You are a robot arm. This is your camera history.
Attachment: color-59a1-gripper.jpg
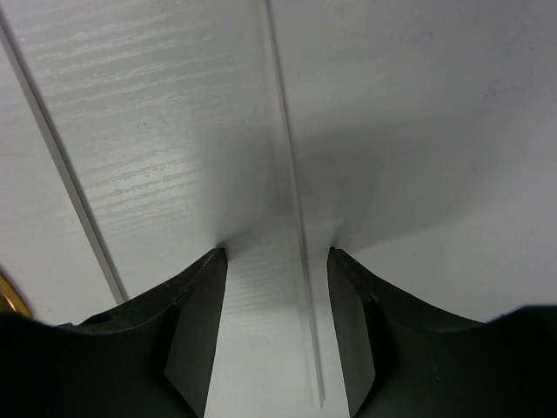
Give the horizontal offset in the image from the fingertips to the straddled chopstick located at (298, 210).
right by 9mm
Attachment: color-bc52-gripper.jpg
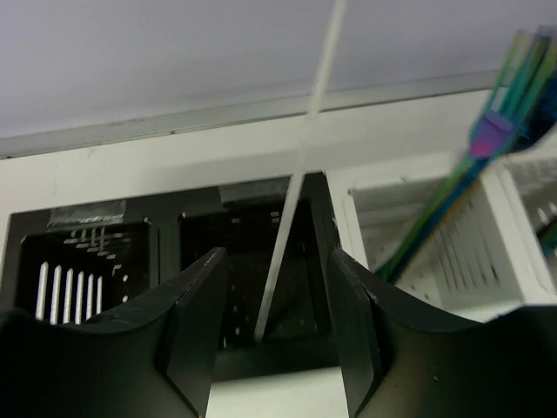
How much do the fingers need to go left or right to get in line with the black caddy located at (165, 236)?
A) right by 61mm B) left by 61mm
B
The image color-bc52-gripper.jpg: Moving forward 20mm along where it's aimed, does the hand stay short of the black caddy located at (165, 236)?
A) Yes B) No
A
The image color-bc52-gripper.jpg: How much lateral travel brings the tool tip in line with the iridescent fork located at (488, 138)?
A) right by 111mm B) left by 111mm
A
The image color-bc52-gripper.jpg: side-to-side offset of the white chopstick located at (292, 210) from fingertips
right by 10mm
